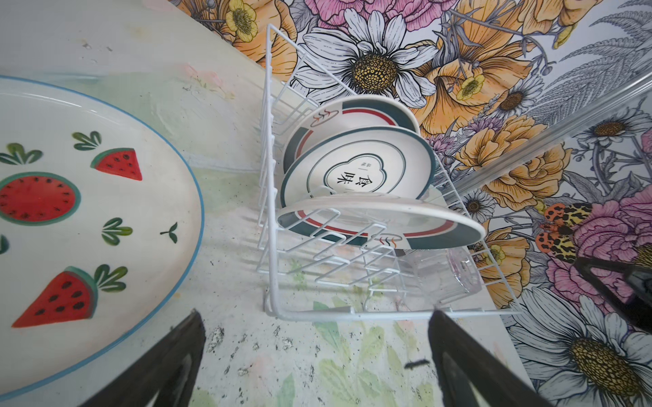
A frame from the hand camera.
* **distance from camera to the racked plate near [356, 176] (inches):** 9.8
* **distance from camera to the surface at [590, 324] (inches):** 21.3
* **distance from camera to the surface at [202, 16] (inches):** 16.5
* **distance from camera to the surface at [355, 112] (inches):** 9.9
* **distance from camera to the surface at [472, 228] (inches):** 7.6
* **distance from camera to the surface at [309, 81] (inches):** 20.7
